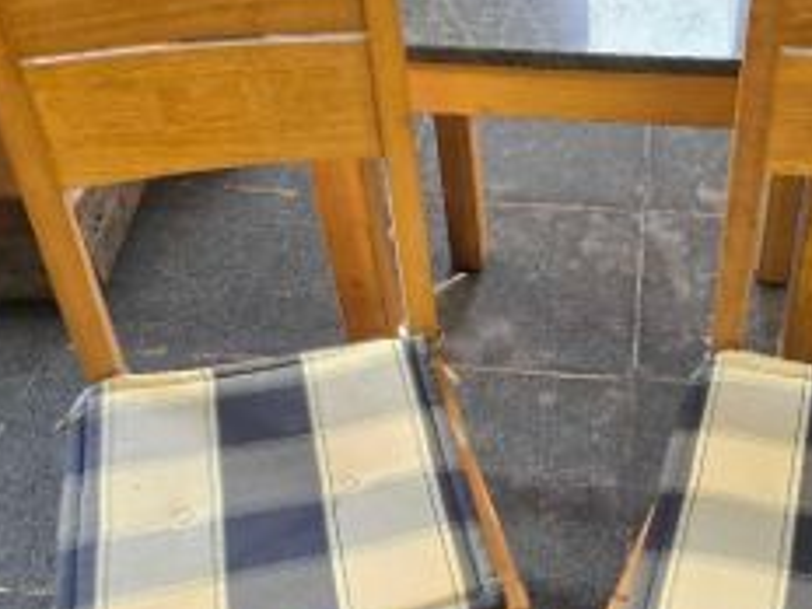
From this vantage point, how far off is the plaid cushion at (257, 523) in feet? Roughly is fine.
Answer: 5 ft
